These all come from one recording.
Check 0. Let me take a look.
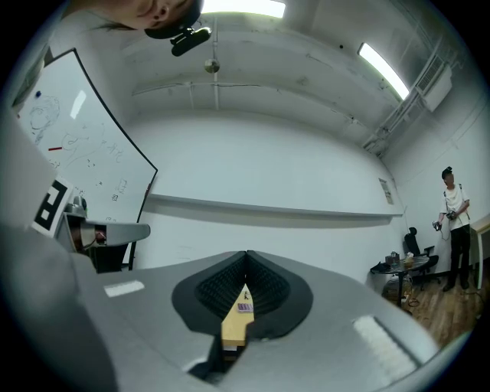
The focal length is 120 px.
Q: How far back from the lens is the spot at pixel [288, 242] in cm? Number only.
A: 104.1
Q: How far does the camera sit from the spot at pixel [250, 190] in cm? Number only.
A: 105.8
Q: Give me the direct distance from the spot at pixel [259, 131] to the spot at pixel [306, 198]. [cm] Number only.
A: 108.0
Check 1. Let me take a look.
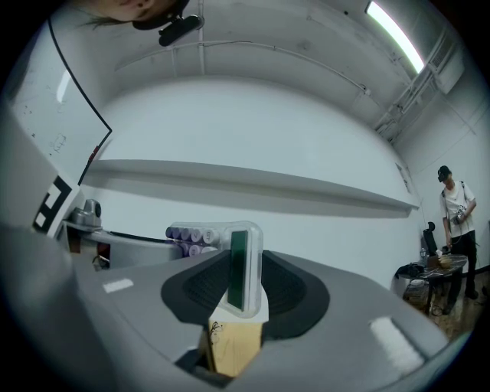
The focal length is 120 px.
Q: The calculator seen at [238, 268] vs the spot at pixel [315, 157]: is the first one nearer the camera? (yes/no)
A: yes
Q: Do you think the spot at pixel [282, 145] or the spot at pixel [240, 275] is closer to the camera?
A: spot at pixel [240, 275]
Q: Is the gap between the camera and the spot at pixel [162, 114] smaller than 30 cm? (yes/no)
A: no
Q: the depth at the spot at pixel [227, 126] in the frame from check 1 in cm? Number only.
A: 65.7
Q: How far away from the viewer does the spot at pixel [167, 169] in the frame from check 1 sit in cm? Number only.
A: 58.0
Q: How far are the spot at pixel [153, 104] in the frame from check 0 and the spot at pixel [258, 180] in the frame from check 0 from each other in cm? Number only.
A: 237.7
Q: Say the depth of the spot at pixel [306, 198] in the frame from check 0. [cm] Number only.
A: 109.5
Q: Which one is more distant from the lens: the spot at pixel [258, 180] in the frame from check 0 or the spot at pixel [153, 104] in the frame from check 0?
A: spot at pixel [153, 104] in the frame from check 0
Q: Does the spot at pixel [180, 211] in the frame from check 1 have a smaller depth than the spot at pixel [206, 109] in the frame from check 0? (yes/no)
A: yes
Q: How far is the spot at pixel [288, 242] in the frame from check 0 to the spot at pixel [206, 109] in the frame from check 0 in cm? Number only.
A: 227.5
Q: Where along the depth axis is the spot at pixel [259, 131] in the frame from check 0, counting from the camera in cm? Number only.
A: 148.3
